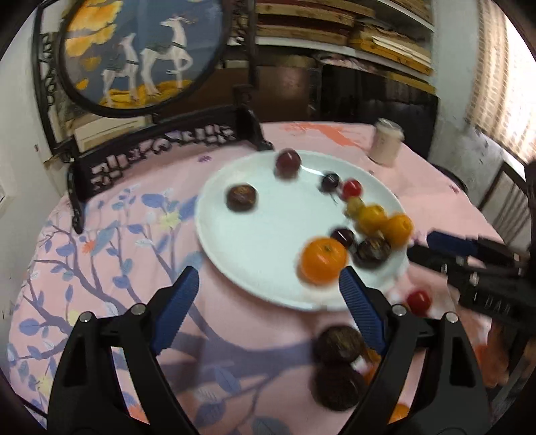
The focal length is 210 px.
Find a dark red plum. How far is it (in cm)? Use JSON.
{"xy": [287, 163], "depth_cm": 29.1}
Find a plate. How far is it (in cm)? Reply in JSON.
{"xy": [254, 248], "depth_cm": 21.6}
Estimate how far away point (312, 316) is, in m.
0.165
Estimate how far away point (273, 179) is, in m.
0.303
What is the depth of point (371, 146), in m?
0.389
